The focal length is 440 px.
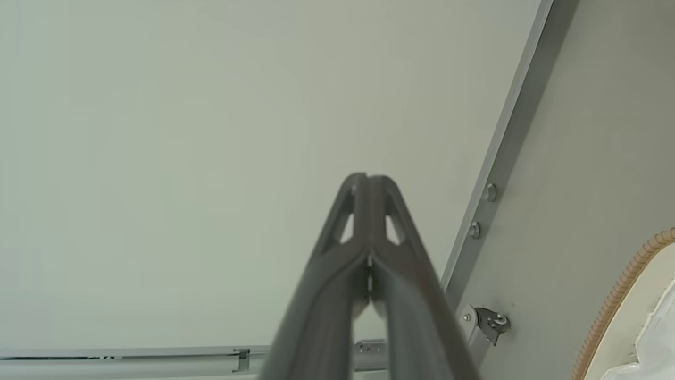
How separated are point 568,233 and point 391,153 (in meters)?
0.306

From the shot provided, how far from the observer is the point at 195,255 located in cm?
81.4

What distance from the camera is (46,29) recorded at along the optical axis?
566mm

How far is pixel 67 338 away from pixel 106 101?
0.525 metres

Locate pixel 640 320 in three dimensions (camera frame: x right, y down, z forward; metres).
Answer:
(0.288, 0.124, 0.412)

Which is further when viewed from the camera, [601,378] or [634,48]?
[634,48]

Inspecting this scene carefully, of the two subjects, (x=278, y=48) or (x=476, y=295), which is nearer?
(x=278, y=48)

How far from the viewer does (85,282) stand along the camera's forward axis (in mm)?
814

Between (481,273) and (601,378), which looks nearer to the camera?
(601,378)

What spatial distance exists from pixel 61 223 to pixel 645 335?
2.685 feet

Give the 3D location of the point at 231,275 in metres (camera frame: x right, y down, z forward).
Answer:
(-0.199, 0.161, 0.853)

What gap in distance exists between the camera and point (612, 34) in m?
0.588

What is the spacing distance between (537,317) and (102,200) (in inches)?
29.29

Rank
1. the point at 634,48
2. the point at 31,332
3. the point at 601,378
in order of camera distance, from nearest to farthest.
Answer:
the point at 601,378 → the point at 634,48 → the point at 31,332

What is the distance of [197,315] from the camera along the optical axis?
899 millimetres

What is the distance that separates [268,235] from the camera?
81.3cm

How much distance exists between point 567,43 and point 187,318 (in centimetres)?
86.1

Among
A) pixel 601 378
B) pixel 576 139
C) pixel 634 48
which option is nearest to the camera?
pixel 601 378

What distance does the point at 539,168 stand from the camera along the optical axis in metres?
0.744

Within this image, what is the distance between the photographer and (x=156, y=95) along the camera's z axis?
63.8 centimetres

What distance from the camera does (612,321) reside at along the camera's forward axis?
1.366 ft

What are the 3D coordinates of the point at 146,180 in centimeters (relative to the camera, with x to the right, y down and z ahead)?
(-30.5, -1.7, 71.3)

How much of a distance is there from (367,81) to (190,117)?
27.6 cm
